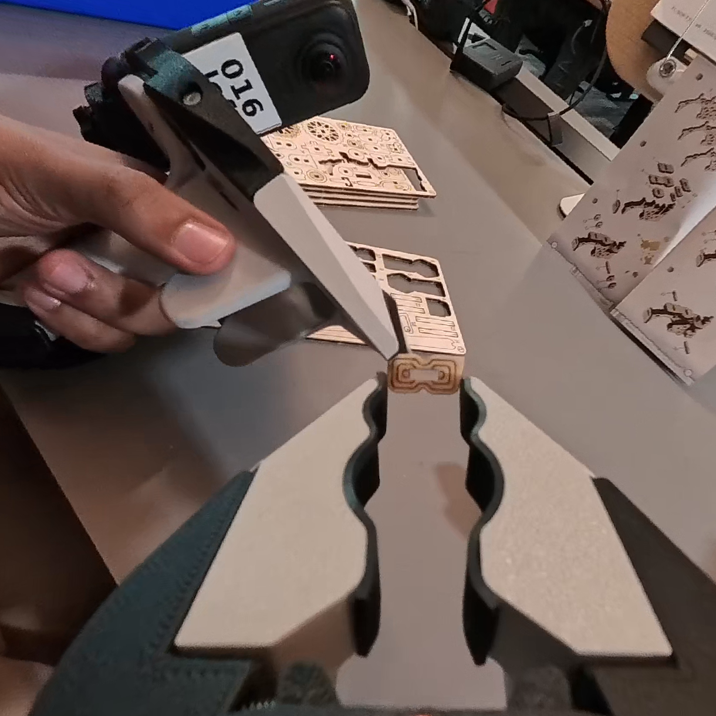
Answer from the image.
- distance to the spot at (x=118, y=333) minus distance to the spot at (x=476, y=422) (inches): 3.5
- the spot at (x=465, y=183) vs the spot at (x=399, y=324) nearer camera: spot at (x=399, y=324)
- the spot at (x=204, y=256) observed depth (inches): 6.4
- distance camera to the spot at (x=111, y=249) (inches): 7.7
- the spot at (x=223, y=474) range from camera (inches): 8.2
